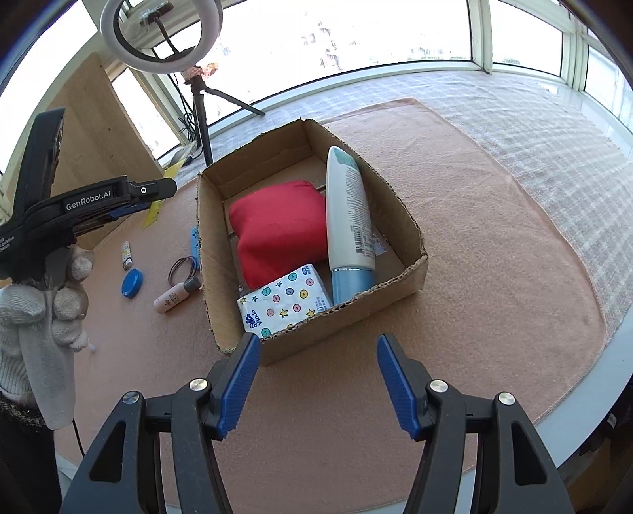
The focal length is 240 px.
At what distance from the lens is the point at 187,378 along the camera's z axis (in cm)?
22.2

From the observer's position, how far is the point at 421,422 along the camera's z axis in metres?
0.06

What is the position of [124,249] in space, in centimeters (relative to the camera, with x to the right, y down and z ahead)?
(-38.1, -5.0, 37.0)

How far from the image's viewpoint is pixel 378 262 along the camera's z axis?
0.22m

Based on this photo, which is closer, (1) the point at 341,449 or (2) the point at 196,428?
(2) the point at 196,428

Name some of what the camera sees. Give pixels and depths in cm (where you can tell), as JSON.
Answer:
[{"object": "tissue pack", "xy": [285, 305], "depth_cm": 19.1}, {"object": "card", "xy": [156, 208]}, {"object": "box", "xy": [347, 314], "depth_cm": 16.1}, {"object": "white tube", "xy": [348, 222], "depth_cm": 18.0}, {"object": "red pouch", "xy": [281, 233], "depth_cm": 20.5}]

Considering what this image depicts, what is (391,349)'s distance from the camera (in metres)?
0.10

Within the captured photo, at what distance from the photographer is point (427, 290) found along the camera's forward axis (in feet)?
0.66

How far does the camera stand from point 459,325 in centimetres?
17.9

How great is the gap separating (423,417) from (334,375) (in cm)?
13.7

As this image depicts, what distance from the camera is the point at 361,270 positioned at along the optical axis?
0.579ft

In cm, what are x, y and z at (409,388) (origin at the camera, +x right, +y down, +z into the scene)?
(3.1, 3.9, 7.3)

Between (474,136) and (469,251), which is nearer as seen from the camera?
(469,251)

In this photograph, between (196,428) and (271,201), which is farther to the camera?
(271,201)

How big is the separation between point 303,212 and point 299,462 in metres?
0.22

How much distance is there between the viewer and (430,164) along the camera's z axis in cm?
27.0

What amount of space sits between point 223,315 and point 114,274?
378mm

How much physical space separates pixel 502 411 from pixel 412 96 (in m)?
0.54
